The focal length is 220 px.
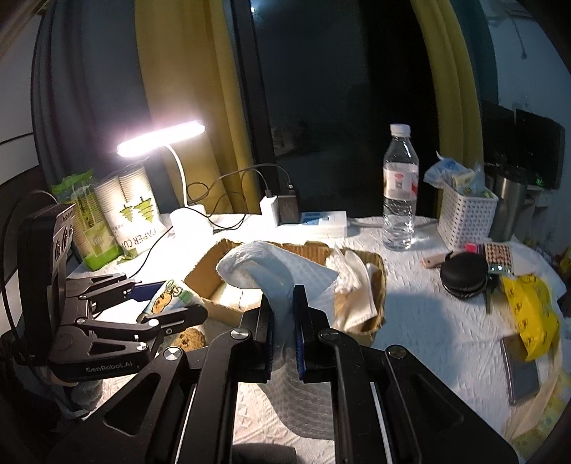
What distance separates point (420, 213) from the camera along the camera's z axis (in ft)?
2.852

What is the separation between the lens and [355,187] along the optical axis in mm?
851

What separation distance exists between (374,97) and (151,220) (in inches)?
33.52

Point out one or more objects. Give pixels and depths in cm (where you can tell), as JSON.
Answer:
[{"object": "water bottle", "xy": [400, 192]}, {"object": "paper-cup sleeve", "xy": [137, 217], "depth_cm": 45.1}, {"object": "white paper towel", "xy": [275, 271], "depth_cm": 10.9}]

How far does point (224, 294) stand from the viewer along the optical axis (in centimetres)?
34.2

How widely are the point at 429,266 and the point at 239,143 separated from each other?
1.857ft

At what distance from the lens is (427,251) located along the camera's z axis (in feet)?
1.148

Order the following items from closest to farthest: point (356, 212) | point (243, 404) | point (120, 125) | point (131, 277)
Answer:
point (243, 404), point (131, 277), point (120, 125), point (356, 212)

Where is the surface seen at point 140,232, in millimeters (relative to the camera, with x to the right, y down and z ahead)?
(-348, -1, 462)

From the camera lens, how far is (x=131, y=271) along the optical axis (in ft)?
1.406

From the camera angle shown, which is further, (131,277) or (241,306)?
(131,277)

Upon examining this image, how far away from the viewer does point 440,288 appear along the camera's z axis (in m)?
0.270

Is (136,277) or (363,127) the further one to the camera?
(363,127)

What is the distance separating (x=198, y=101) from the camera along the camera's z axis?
0.512 metres

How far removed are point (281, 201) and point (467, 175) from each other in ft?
1.210

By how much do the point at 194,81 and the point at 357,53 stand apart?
0.605m

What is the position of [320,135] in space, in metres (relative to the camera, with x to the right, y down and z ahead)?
(0.145, -0.370, 0.767)

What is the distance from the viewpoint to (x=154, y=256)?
468 millimetres
